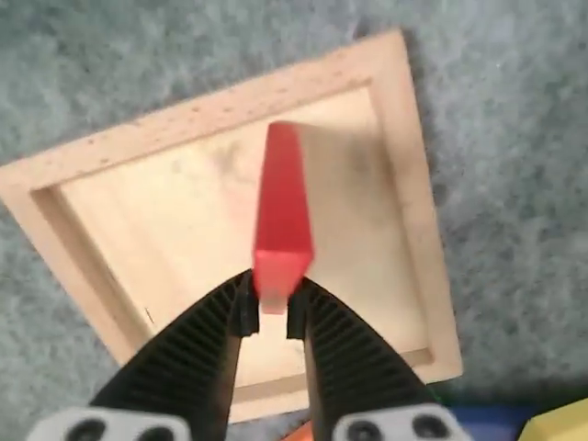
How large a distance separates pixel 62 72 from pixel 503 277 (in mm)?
156

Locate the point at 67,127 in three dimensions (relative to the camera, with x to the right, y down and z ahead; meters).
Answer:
(-0.066, -0.026, 0.126)

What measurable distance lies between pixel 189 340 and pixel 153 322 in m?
0.07

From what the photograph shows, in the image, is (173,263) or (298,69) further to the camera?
(173,263)

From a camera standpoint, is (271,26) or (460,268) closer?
(271,26)

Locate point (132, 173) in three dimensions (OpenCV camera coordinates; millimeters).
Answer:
(-48, -13, 129)

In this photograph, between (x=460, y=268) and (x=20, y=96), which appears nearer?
(x=20, y=96)

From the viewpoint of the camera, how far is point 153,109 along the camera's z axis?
4.84 inches

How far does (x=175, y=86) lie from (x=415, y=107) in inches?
2.67

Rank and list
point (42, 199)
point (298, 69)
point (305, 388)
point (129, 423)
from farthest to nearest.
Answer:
point (305, 388) > point (42, 199) > point (298, 69) > point (129, 423)

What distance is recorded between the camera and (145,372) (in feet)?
0.28

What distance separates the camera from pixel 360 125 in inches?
4.79

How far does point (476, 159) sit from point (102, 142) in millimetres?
111

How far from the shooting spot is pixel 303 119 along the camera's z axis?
4.80 inches

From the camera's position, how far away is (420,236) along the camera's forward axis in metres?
0.13

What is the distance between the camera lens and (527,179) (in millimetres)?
131

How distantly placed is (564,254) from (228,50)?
0.422 ft

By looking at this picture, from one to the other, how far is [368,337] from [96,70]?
4.05 inches

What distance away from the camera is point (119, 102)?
0.401ft

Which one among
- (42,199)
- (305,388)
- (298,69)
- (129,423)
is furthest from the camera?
(305,388)

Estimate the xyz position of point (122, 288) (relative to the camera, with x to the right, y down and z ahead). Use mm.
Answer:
(-60, 26, 150)

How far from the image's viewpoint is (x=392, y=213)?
0.433 feet

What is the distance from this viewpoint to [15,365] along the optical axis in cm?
17.0
